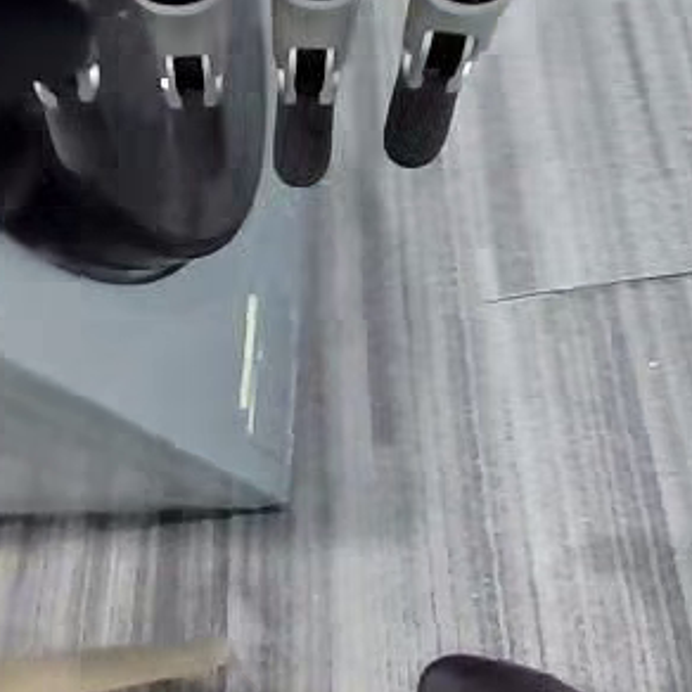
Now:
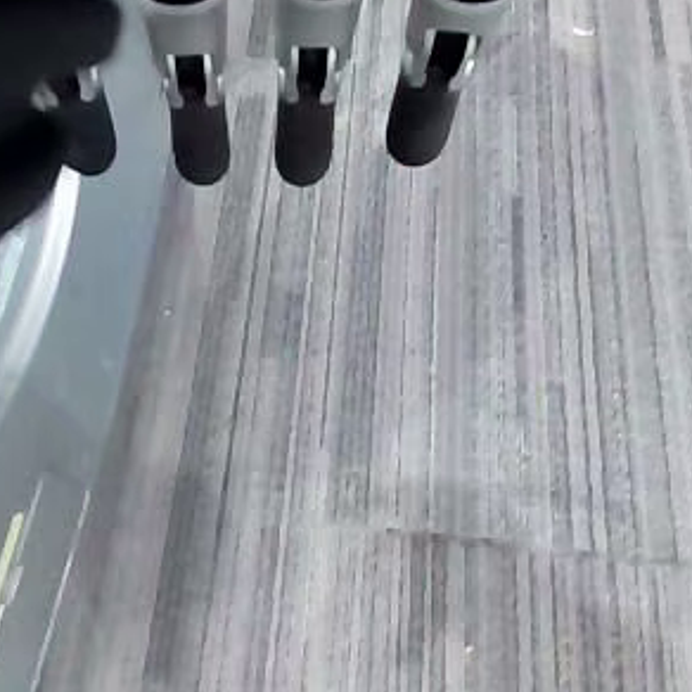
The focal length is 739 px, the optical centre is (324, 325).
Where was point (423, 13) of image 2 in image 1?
on the gripper
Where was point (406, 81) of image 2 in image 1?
on the gripper
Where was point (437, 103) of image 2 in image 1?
on the gripper
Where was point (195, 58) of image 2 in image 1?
on the gripper
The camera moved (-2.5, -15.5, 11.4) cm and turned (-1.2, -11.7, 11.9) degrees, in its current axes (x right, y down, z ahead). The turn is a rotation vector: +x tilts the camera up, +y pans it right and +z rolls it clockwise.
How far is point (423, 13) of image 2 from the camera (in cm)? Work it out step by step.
In image 1: it moves with the camera, so can't triangulate
Depth ~ 13.2 cm
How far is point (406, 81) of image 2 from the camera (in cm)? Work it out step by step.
In image 1: it moves with the camera, so can't triangulate
Depth ~ 15.8 cm
